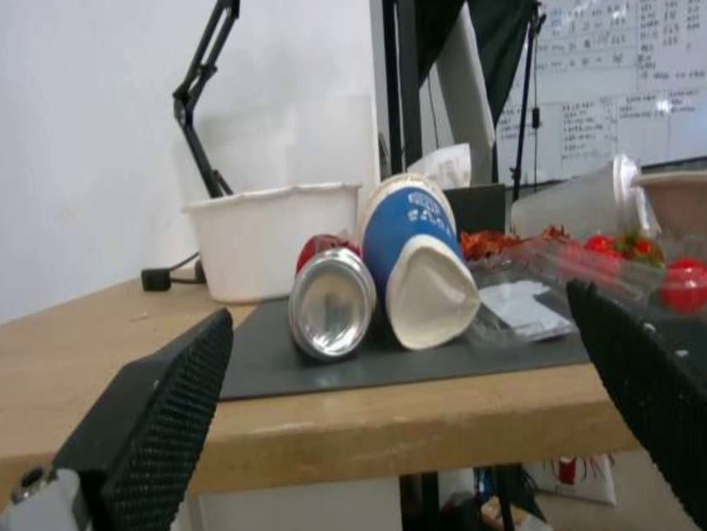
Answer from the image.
How far is point [445, 1] from where the picture was taken, in cm? Tell me briefly.
I'd estimate 91.2 centimetres.

How far is point [626, 22] from where the picture was taken, in cm? Tell me briefly.
I'd estimate 244.4 centimetres.

How far is point [136, 274] from where the picture was taken, in cm? Tell me briefly.
I'd estimate 85.8 centimetres.

How far is point [341, 104] from where the picture was taken, in cm? Tell me briefly.
I'd estimate 76.5 centimetres.

How far is point [405, 382] from where the picture was taken, in cm? Tell me briefly.
I'd estimate 22.6 centimetres.

How far is point [64, 397] from where the picture was taken, in cm? Tell me briefly.
I'd estimate 27.4 centimetres.

I'd like the distance from the camera to point [268, 281]. Give it in cm. Tell me briefly.
Roughly 45.0 centimetres.

